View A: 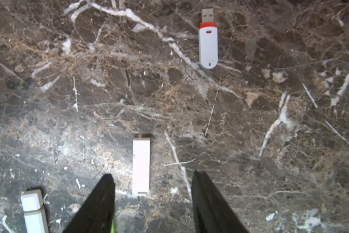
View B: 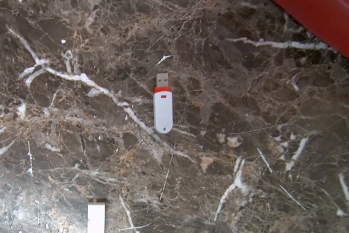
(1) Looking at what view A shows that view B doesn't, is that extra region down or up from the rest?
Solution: down
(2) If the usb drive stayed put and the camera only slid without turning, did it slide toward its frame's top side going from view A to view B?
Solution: yes
